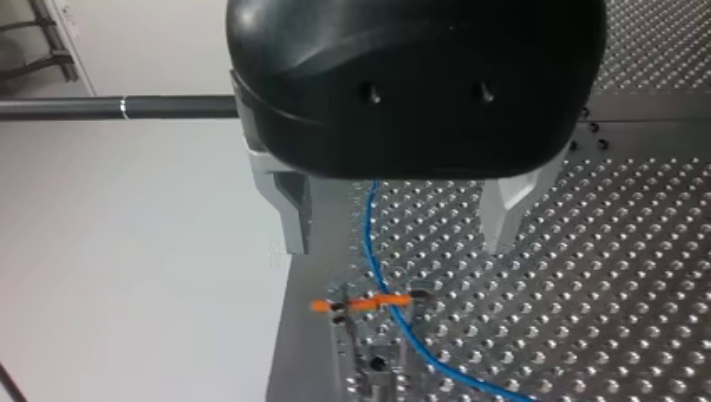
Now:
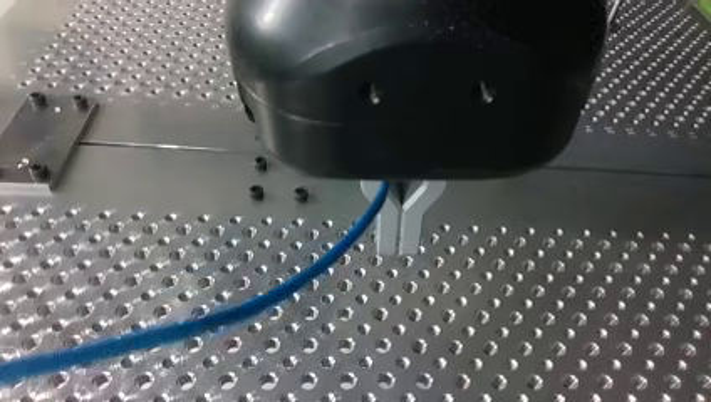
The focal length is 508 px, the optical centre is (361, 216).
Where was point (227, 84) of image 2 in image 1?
hidden
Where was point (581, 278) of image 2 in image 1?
out of view
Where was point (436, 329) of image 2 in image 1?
out of view
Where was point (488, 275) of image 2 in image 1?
out of view
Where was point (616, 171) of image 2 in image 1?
out of view
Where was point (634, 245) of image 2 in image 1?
out of view
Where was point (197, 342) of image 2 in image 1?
[580, 227]
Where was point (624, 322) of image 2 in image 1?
out of view
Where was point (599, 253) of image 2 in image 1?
out of view
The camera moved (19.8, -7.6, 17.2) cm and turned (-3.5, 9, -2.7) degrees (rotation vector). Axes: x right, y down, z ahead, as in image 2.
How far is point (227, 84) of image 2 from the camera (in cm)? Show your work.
Same point in image 1: hidden, so can't triangulate
Estimated depth ≈ 43.7 cm
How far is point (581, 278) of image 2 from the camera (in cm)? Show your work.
Same point in image 1: out of view, so can't triangulate
Estimated depth ≈ 32.8 cm
